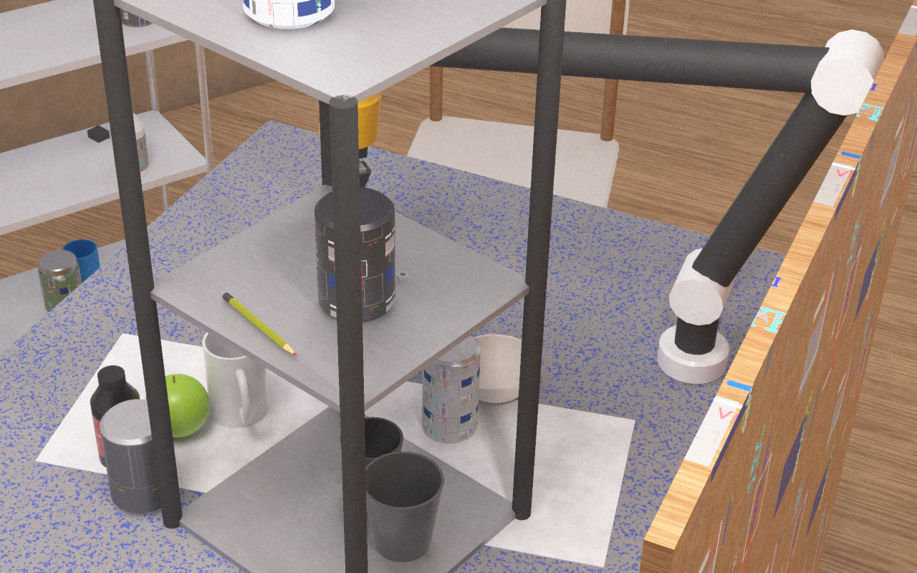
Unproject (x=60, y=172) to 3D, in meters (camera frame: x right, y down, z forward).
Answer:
(-0.760, -0.217, 2.856)

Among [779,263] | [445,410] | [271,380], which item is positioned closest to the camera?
[445,410]

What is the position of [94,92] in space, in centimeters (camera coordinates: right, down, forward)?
(-98.8, -52.9, 406.2)

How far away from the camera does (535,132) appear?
1.367 m

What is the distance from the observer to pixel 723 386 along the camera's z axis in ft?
3.483

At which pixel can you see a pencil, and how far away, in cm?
[258,322], 139.9 cm

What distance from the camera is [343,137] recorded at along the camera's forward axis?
1132 millimetres

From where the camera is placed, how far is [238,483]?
167.8cm

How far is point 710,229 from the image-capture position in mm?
3802

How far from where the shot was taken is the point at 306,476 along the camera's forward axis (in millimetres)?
1689

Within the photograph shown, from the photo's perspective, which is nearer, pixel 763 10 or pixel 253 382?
pixel 253 382

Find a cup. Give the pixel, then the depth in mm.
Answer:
(402, 489), 1612 mm

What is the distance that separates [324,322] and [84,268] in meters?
1.705

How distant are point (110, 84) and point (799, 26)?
3.763 m

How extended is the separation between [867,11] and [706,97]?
0.850m

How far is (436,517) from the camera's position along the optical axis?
1.642 meters

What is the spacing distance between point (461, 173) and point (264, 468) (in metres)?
0.692

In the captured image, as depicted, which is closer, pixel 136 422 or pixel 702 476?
pixel 702 476

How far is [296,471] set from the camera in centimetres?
169.6
